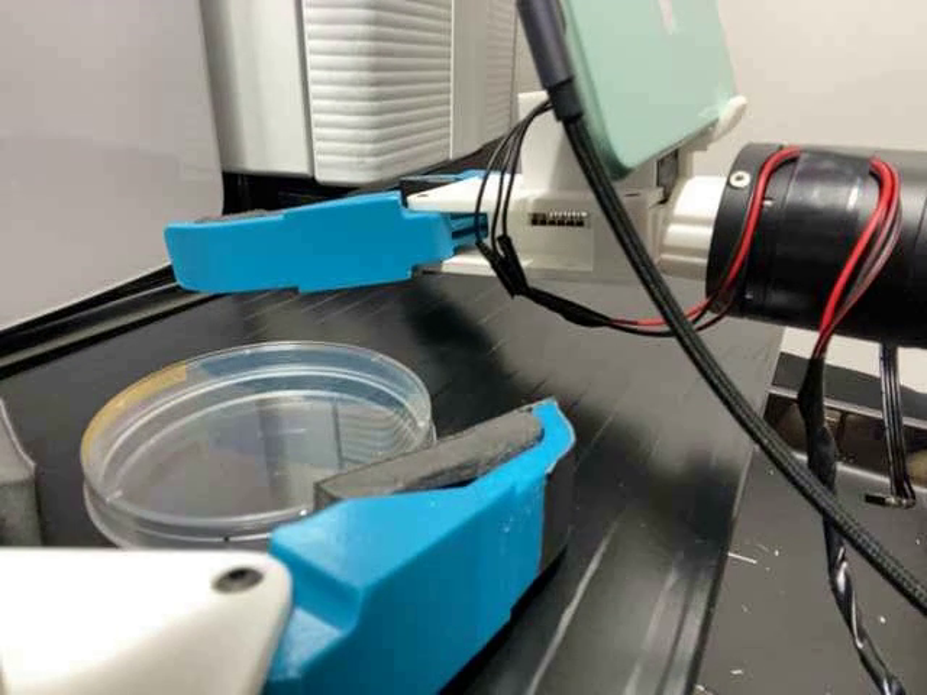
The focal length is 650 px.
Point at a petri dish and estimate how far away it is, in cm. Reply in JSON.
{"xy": [254, 440], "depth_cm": 19.4}
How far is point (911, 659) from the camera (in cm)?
33.7
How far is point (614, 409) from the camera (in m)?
0.235
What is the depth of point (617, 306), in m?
0.358
